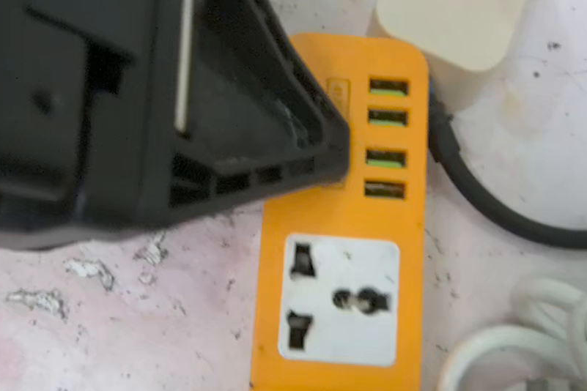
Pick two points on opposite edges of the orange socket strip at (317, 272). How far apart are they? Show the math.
Actual size: about 4.8 cm
Edge pixels: (260, 268), (423, 280)
Size in pixels = sqrt((423 - 260)^2 + (280 - 268)^2) = 163 px
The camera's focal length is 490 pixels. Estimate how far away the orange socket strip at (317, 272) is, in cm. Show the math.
Depth = focal length * actual size / size in pixels = 490 * 4.8 / 163 = 14.4 cm
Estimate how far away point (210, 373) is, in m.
0.168
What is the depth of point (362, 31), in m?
0.189
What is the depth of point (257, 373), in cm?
13.9
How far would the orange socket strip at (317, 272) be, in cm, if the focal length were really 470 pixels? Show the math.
Depth = focal length * actual size / size in pixels = 470 * 4.8 / 163 = 13.8 cm
